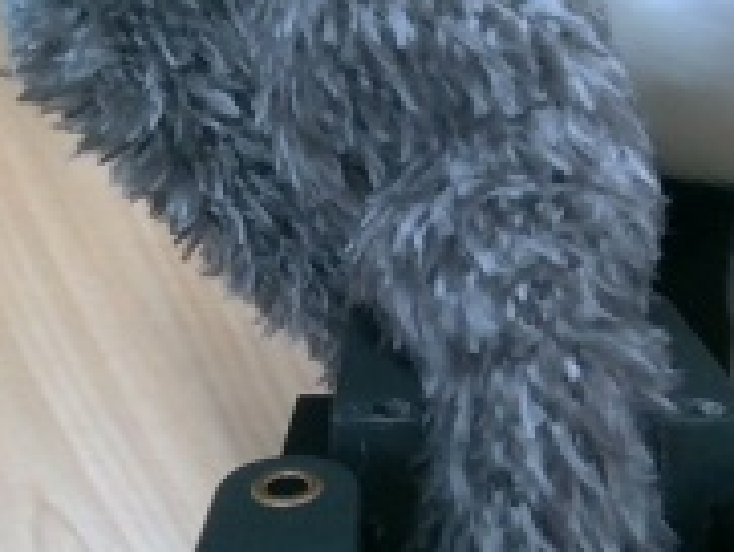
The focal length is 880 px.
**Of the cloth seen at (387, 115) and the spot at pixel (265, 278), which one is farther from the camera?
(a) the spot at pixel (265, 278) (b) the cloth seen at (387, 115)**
a

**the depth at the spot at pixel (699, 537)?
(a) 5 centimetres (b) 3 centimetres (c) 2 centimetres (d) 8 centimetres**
d

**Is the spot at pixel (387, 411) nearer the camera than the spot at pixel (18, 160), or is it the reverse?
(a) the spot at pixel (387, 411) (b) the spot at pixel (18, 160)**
a

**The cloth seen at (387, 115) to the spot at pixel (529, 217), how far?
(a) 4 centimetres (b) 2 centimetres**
b

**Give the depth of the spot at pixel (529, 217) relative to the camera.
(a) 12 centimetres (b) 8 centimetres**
b

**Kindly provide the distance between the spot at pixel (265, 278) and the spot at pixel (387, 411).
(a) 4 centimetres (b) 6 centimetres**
a

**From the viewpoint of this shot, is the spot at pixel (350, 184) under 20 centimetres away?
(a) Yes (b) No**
a

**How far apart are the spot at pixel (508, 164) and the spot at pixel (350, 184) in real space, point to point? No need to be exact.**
2 centimetres

